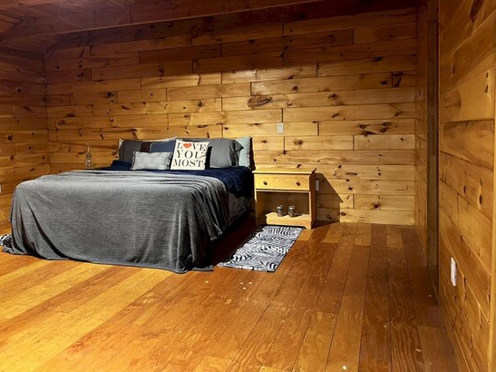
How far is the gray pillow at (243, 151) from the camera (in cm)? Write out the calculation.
Endpoints: (243, 137), (243, 166)
Actual span: about 32.3 cm
Apparent span = 166 - 137 = 29 px
Focal length: about 430 px
Distance = focal length * actual span / apparent span = 430 * 32.3 / 29 = 478.9 cm
